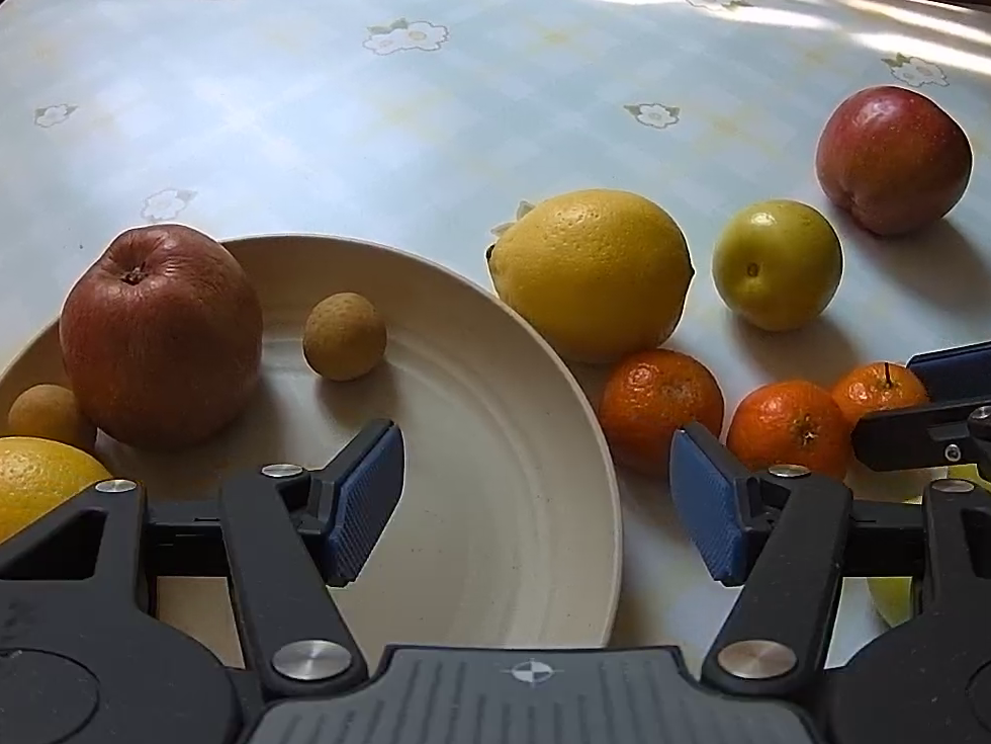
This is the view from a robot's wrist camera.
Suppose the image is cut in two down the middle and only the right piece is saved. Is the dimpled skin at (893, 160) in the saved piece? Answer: yes
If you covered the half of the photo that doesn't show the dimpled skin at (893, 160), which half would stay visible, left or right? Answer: right
